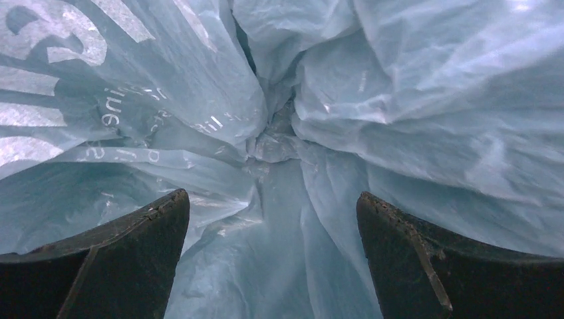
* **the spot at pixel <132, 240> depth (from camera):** 91 mm
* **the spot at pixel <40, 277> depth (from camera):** 55 mm
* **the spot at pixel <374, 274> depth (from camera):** 124 mm
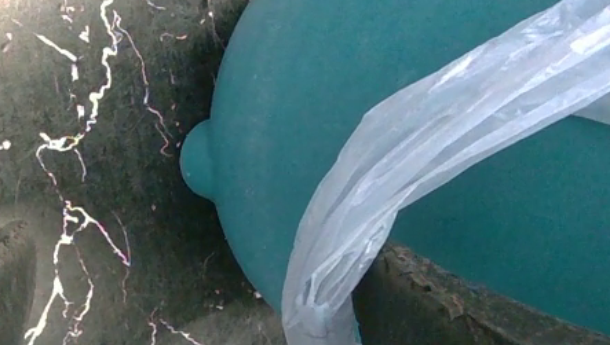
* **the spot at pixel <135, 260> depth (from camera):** 250 mm
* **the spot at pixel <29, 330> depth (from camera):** 219 mm
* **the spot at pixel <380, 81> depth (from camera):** 146 mm
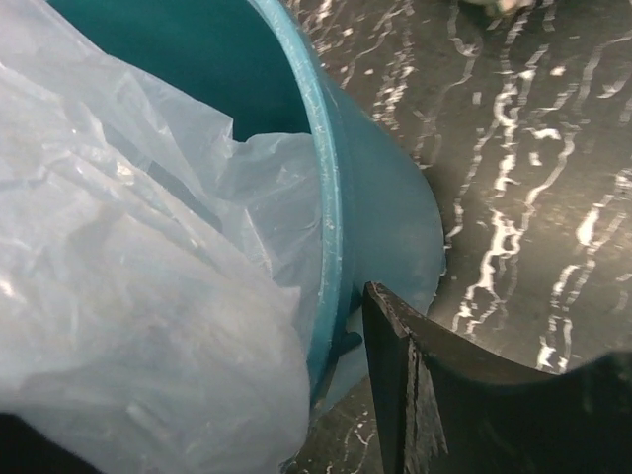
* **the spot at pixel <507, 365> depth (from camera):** 81 mm
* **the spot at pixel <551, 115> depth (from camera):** 333 mm
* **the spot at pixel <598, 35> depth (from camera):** 320 mm
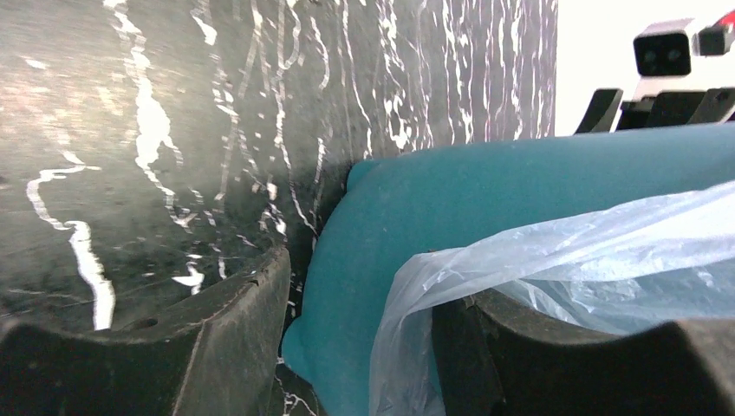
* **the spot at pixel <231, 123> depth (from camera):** 186 mm
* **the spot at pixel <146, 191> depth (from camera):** 158 mm
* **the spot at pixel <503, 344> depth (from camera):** 67 mm
